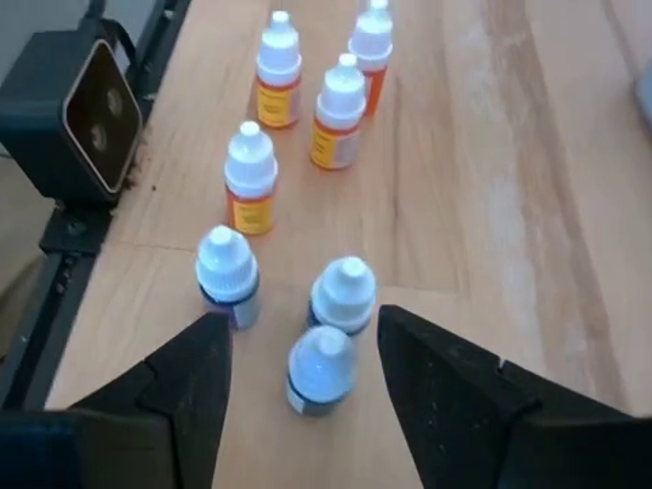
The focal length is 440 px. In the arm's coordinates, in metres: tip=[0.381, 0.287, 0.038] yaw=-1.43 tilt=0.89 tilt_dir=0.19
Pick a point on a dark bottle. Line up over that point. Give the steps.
Dark bottle: at (321, 367)
Spot straight below the gripper: (306, 322)
Gap right in the picture ≈ 0.003 m
Gap up in the picture ≈ -0.009 m
Picture right, in the arm's axes = (cos(yaw), sin(yaw)) = (cos(-1.43), sin(-1.43)) = (0.140, -0.990)
Picture up, in the arm's axes = (-sin(yaw), cos(yaw)) = (0.990, 0.140)
Move = gap right × picture right + gap up × picture up = 0.003 × (0.140, -0.990) + (-0.009) × (0.990, 0.140) = (-0.008, -0.004) m
Goal = tip + move = (0.381, 0.287) + (-0.008, -0.004) = (0.373, 0.283) m
Length of the move = √((-0.008)² + (-0.004)²) = 0.009 m
Lined up before moving (within 0.02 m)? 0.009 < 0.02, so yes
